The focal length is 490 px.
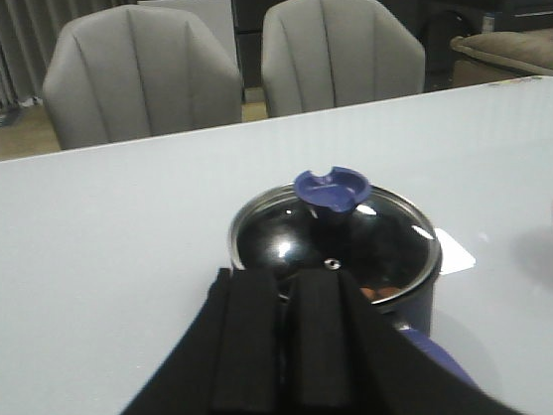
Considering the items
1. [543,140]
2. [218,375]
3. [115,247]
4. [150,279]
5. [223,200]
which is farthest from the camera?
[543,140]

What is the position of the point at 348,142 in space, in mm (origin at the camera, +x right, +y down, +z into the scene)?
(121, -109, 809)

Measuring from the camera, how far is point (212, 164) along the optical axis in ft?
2.52

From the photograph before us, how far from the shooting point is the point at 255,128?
0.90 m

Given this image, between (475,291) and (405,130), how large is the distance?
0.43 m

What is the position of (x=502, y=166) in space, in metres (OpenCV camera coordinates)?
(0.326, -0.059, 0.696)

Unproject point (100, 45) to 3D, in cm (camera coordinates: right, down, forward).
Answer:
(-45.0, -41.6, 125.3)

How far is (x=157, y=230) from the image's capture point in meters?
0.60

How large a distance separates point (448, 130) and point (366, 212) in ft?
1.61

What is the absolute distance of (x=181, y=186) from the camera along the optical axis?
708 millimetres

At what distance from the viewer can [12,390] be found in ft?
1.33

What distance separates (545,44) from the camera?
1.56 metres

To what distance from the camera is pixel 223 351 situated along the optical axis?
88mm

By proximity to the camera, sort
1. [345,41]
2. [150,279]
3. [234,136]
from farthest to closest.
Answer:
1. [345,41]
2. [234,136]
3. [150,279]

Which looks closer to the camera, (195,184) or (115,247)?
(115,247)

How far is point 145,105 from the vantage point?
1340 mm

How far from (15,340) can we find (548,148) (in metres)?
0.74

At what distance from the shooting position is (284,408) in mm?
89

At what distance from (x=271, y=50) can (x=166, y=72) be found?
0.29 meters

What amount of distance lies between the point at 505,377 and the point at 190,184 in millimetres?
477

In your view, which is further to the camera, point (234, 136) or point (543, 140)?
point (234, 136)

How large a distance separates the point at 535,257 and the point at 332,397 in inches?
19.34

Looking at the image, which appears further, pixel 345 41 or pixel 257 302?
pixel 345 41
